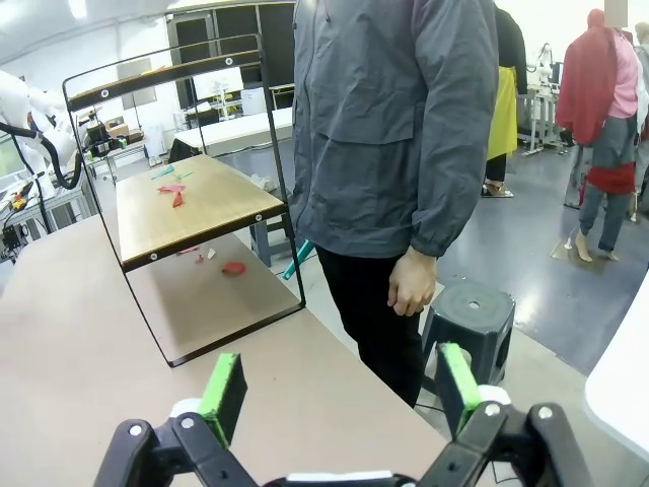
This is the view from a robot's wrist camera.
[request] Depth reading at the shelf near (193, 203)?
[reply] 19.8 in.
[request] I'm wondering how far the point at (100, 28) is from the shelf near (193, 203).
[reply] 250.1 in.
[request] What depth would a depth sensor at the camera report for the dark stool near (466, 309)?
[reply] 43.5 in.
